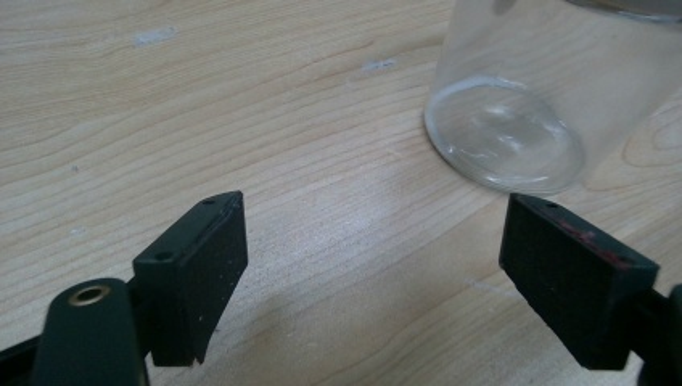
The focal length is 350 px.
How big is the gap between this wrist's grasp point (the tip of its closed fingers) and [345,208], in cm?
2.5

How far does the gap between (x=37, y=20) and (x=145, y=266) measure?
22.0 centimetres

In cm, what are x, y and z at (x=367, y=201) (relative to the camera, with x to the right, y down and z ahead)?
(1.0, 0.3, 14.0)

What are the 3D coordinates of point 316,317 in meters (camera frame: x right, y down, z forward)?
(-0.008, 0.040, 0.113)

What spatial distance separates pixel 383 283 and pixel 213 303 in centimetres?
6.2

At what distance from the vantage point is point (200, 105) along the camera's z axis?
0.541 feet

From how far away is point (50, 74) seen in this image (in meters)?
0.171

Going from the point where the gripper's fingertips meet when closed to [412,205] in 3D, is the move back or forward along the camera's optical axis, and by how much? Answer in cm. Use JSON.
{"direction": "forward", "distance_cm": 2.6}

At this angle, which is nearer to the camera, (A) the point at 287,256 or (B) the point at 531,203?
(B) the point at 531,203

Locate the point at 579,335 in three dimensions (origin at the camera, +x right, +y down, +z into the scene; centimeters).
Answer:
(4.8, 2.8, 6.9)

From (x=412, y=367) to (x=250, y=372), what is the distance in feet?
0.161

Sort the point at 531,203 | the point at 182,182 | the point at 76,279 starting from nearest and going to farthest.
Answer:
the point at 531,203 → the point at 76,279 → the point at 182,182

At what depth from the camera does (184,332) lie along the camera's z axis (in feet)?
0.212

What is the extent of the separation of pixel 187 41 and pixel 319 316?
16.7cm

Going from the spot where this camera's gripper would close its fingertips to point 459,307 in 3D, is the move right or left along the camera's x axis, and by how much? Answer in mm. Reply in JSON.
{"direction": "right", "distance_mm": 30}

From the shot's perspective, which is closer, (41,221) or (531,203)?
(531,203)

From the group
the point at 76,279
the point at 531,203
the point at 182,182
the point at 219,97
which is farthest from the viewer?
the point at 219,97

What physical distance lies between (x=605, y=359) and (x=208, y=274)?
0.079 metres

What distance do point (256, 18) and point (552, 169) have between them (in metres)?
0.180

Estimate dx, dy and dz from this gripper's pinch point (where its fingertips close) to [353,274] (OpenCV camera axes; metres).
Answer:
(-0.006, 0.021, 0.009)

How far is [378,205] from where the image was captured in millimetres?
139

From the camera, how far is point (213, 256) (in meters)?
0.075

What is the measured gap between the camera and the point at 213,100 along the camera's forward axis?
0.167m

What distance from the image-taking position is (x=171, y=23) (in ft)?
0.659

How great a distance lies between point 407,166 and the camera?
151mm

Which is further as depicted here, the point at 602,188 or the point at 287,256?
the point at 602,188

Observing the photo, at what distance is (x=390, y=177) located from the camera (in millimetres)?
147
